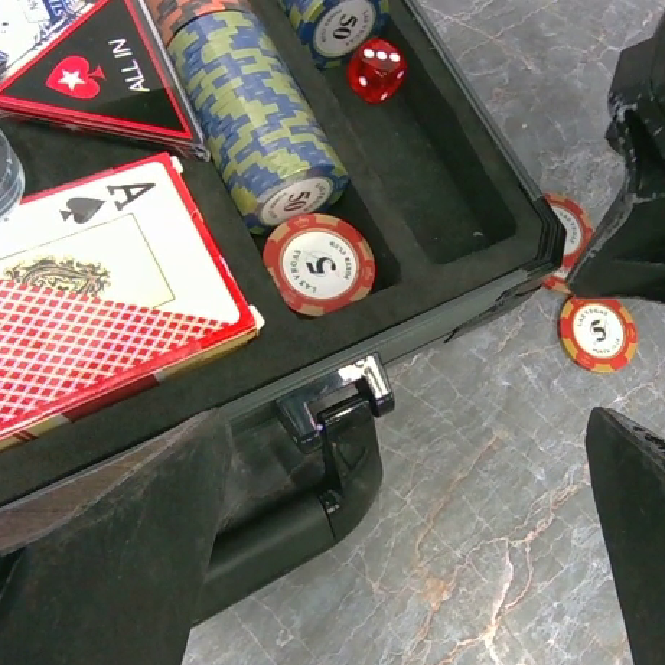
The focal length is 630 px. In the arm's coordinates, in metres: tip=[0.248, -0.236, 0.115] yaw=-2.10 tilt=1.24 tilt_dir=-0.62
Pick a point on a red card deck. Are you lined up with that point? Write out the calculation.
Red card deck: at (48, 310)
Where the gripper would land if it went straight down: (361, 471)
Offset right in the picture ≈ -0.094 m
Offset up in the picture ≈ 0.036 m
Picture right, in the arm's axes = (cos(yaw), sin(yaw)) = (cos(-2.10), sin(-2.10)) = (-0.505, -0.863)
Picture up, in the arm's axes = (-sin(yaw), cos(yaw)) = (0.863, -0.505)
Move = offset right * picture right + offset up * picture up = -0.094 * (-0.505, -0.863) + 0.036 * (0.863, -0.505) = (0.079, 0.063) m
Target = tip + move = (0.248, -0.236) + (0.079, 0.063) = (0.327, -0.173) m
Distance to move = sqrt(0.079^2 + 0.063^2) = 0.101 m
Lined up (within 0.02 m)? 0.101 >= 0.02, so no
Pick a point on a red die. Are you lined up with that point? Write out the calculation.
Red die: at (377, 68)
Where the gripper would land if it went straight down: (361, 471)
Offset right in the picture ≈ 0.001 m
Offset up in the picture ≈ 0.156 m
Picture right, in the arm's axes = (cos(yaw), sin(yaw)) = (cos(-2.10), sin(-2.10)) = (-0.505, -0.863)
Picture up, in the arm's axes = (-sin(yaw), cos(yaw)) = (0.863, -0.505)
Move = offset right * picture right + offset up * picture up = 0.001 * (-0.505, -0.863) + 0.156 * (0.863, -0.505) = (0.134, -0.080) m
Target = tip + move = (0.248, -0.236) + (0.134, -0.080) = (0.382, -0.316) m
Distance to move = sqrt(0.134^2 + (-0.080)^2) = 0.156 m
Lined up (within 0.02 m)? 0.156 >= 0.02, so no
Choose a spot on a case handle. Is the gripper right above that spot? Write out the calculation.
Case handle: at (341, 459)
Where the gripper would land if it went straight down: (361, 471)
Offset right in the picture ≈ -0.007 m
Offset up in the picture ≈ 0.003 m
Picture right, in the arm's axes = (cos(yaw), sin(yaw)) = (cos(-2.10), sin(-2.10)) = (-0.505, -0.863)
Picture up, in the arm's axes = (-sin(yaw), cos(yaw)) = (0.863, -0.505)
Move = offset right * picture right + offset up * picture up = -0.007 * (-0.505, -0.863) + 0.003 * (0.863, -0.505) = (0.006, 0.005) m
Target = tip + move = (0.248, -0.236) + (0.006, 0.005) = (0.254, -0.231) m
Distance to move = sqrt(0.006^2 + 0.005^2) = 0.008 m
Lined up (within 0.02 m)? 0.008 < 0.02, so yes
